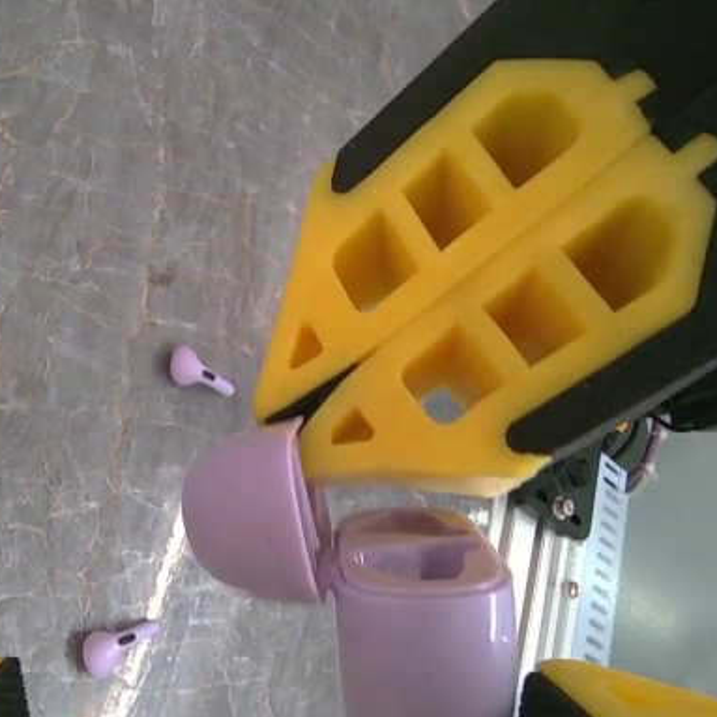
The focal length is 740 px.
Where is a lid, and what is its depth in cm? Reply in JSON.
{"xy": [248, 506], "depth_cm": 8.2}
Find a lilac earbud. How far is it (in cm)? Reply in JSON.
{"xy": [190, 371], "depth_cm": 30.5}
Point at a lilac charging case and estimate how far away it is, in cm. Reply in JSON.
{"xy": [414, 637], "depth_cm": 7.7}
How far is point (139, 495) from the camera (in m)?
0.294
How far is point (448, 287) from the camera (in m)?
0.094
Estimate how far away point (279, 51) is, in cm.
38.0
